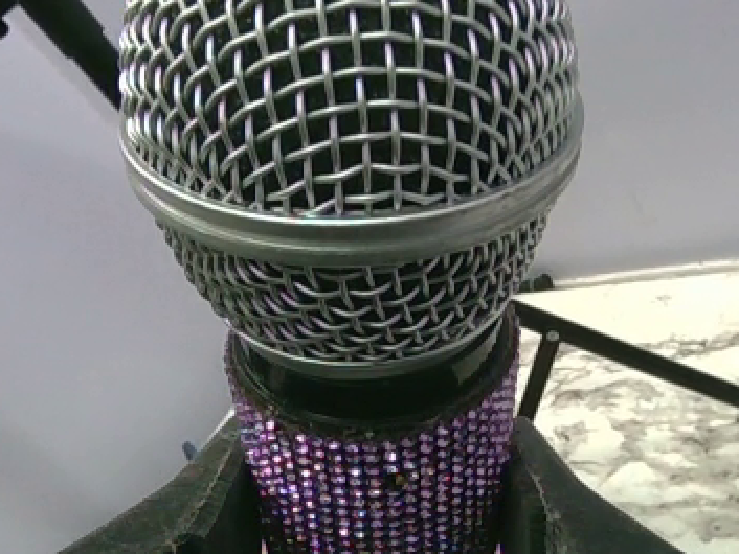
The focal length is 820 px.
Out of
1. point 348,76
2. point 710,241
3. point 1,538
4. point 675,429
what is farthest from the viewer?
point 1,538

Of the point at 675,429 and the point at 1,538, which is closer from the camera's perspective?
the point at 675,429

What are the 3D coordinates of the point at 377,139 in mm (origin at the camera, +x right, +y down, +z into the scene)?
(1, -13, 77)

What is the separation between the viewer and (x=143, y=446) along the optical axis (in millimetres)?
885

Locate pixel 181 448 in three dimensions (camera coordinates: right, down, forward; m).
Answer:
(-0.208, 0.190, 0.913)

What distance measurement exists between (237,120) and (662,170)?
22.77 inches

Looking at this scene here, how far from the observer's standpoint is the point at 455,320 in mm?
91

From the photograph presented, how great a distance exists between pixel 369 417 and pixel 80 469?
813mm

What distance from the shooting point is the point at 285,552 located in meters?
0.122

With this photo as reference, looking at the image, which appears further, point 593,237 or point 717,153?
point 593,237

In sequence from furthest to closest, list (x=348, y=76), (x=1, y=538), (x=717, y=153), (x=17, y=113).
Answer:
(x=17, y=113), (x=1, y=538), (x=717, y=153), (x=348, y=76)

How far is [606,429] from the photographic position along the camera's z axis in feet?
1.828

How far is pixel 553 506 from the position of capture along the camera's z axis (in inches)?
3.84

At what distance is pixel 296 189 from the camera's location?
0.258 feet

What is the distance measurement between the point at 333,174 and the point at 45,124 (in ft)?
2.838

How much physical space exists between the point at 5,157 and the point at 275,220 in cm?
84.0

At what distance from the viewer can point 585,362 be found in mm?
624

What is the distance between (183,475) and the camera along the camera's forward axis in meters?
0.115

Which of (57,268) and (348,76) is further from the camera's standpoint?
(57,268)

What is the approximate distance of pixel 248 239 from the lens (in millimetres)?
81

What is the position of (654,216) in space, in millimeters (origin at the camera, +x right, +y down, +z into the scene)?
(225, -48, 637)

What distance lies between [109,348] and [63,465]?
0.419 ft
